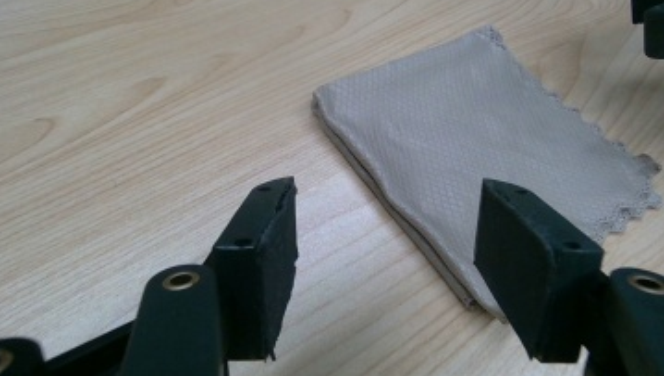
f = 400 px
| depth at the surface at (494, 317) | 15 cm |
| the surface at (624, 217) camera distance | 18 cm |
| depth at the surface at (145, 239) | 15 cm |
| the surface at (26, 250) depth (from camera) | 15 cm |
| the surface at (52, 300) z-depth | 14 cm |
